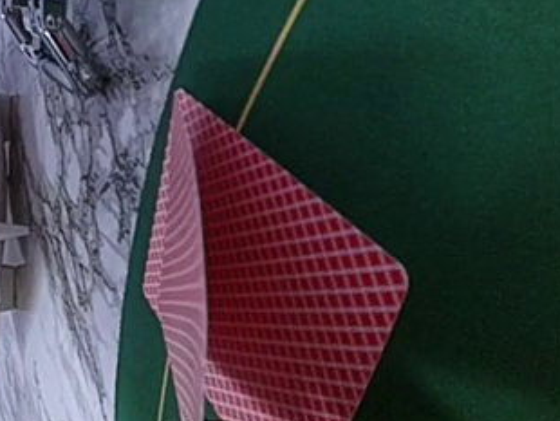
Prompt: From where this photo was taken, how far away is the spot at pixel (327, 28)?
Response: 4.1 in, roughly.

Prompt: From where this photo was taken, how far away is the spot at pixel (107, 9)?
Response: 8.2 in, roughly.

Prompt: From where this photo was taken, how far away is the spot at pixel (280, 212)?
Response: 4.6 in, roughly.

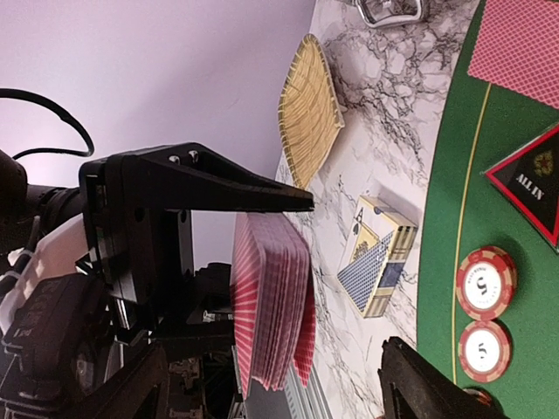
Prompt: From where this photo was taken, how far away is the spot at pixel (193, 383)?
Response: 116.1 in, roughly.

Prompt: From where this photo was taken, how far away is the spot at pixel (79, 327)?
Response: 2.8 in, roughly.

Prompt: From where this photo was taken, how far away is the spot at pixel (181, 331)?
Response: 5.5 in, roughly.

